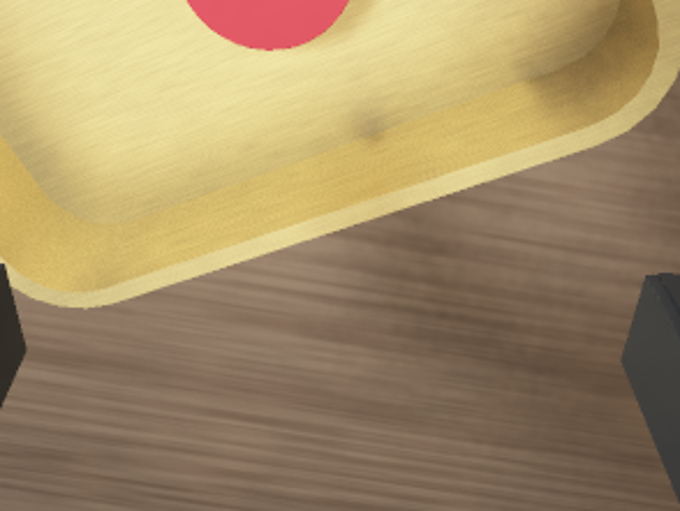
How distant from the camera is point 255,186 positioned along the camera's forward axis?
0.978ft

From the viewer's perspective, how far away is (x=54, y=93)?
284mm

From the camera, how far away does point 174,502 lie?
440 mm

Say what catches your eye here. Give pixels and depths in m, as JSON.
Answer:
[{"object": "tray", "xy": [179, 128], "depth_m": 0.292}]

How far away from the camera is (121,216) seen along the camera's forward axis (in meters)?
0.32
